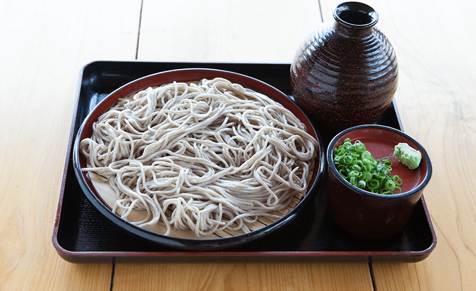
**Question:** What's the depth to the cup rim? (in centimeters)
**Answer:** 49.7 cm.

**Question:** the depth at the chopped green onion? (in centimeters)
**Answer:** 51.1 cm.

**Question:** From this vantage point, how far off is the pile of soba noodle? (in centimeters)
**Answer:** 57.8 cm.

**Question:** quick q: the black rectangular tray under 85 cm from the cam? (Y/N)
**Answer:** Y.

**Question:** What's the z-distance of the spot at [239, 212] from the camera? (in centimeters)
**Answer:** 54.5 cm.

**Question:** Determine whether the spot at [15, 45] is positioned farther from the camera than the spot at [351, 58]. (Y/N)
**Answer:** Y.

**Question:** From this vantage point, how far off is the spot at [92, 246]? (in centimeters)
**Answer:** 53.1 cm.

